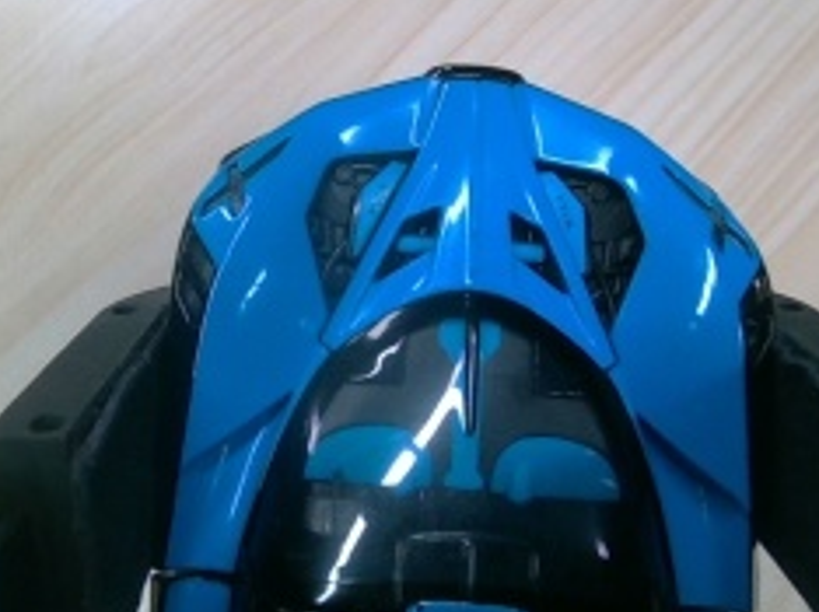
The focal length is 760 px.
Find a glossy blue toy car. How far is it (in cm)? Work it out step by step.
Location: (470, 281)
Edges: (192, 376), (748, 406)
Span in the image = √((748 - 192)² + (406 - 376)²) = 557 px
Physical span ≈ 5.7 cm
Distance = focal length · physical span / span in the image = 760 · 5.7 / 557 = 7.8 cm
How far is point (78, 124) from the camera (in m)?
0.192
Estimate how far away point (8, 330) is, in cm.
17.2
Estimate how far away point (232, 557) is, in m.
0.073
